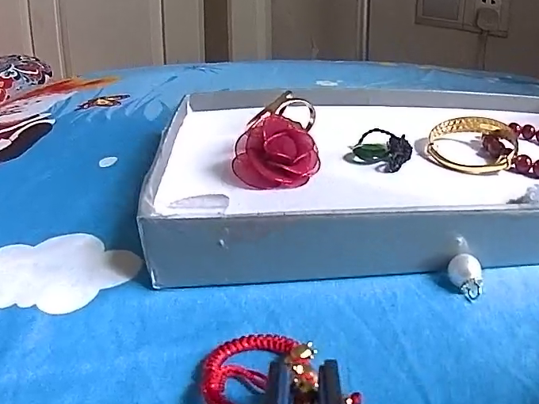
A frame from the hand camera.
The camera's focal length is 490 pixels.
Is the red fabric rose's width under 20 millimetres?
No.

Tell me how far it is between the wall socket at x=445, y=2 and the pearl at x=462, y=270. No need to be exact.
760 millimetres.

